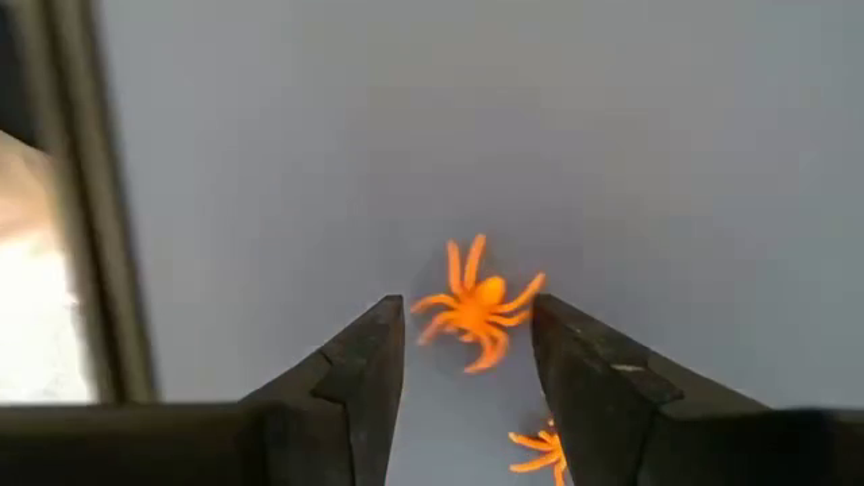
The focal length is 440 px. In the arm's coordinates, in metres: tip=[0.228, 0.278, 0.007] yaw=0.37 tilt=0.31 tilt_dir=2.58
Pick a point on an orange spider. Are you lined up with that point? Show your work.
Orange spider: at (475, 301)
Spot straight below the gripper: (476, 306)
Gap right in the image ≈ -0.001 m
Gap up in the image ≈ 0.001 m
Image right, in the arm's axes = (cos(yaw), sin(yaw)) = (cos(0.37), sin(0.37)) = (0.932, 0.362)
Image up, in the arm's axes = (-sin(yaw), cos(yaw)) = (-0.362, 0.932)
Move = gap right × image right + gap up × image up = -0.001 × (0.932, 0.362) + 0.001 × (-0.362, 0.932) = (-0.001, 0.001) m
New position = tip + move = (0.228, 0.278) + (-0.001, 0.001) = (0.227, 0.279) m
Length of the move = √((-0.001)² + 0.001²) = 0.001 m
Lined up (within 0.02 m)? 0.001 < 0.02, so yes
